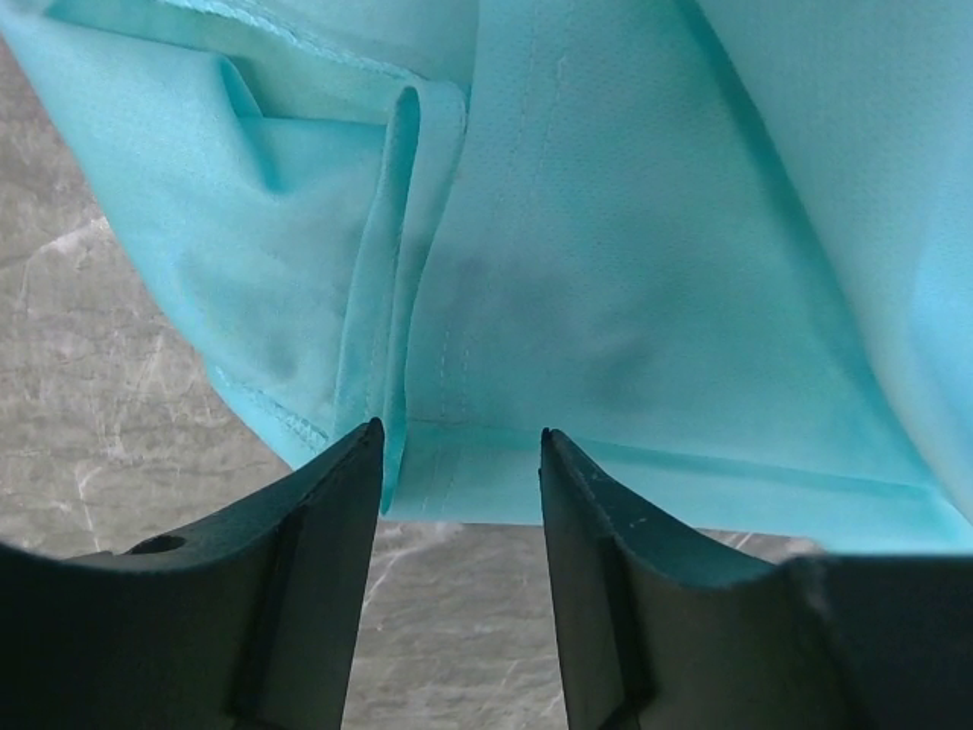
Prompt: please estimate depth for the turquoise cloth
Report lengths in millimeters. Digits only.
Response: 144

